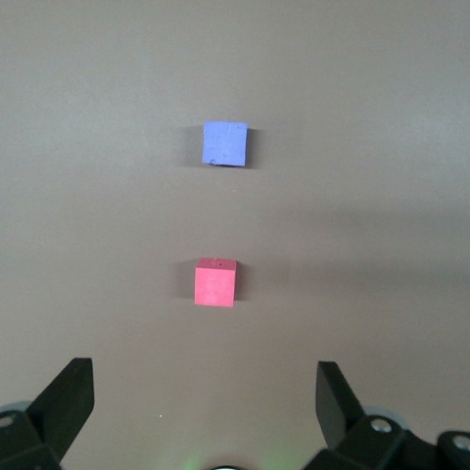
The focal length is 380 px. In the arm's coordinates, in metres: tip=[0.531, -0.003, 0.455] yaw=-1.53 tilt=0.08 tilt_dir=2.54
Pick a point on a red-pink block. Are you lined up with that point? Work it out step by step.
Red-pink block: pixel (213, 271)
Spot straight below the gripper: (236, 234)
Error right in the picture: about -0.033 m
Error up in the picture: about -0.049 m
Picture right, in the arm's axes = (cos(yaw), sin(yaw)) = (cos(-1.53), sin(-1.53)) = (0.041, -0.999)
Picture up, in the arm's axes = (-sin(yaw), cos(yaw)) = (0.999, 0.041)
Move = error right * picture right + error up * picture up = -0.033 * (0.041, -0.999) + (-0.049) * (0.999, 0.041) = (-0.050, 0.031) m
Target = tip + move = (0.531, -0.003) + (-0.050, 0.031) = (0.481, 0.028) m
Distance to move = sqrt((-0.050)^2 + 0.031^2) = 0.059 m
Lined up (within 0.02 m)? 0.059 >= 0.02, so no
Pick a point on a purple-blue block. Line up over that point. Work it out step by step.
Purple-blue block: pixel (224, 137)
Spot straight below the gripper: (236, 234)
Error right in the picture: about -0.012 m
Error up in the picture: about 0.147 m
Picture right, in the arm's axes = (cos(yaw), sin(yaw)) = (cos(-1.53), sin(-1.53)) = (0.041, -0.999)
Picture up, in the arm's axes = (-sin(yaw), cos(yaw)) = (0.999, 0.041)
Move = error right * picture right + error up * picture up = -0.012 * (0.041, -0.999) + 0.147 * (0.999, 0.041) = (0.146, 0.018) m
Target = tip + move = (0.531, -0.003) + (0.146, 0.018) = (0.677, 0.015) m
Distance to move = sqrt(0.146^2 + 0.018^2) = 0.147 m
Lined up to begin with (within 0.02 m)? 0.147 >= 0.02, so no
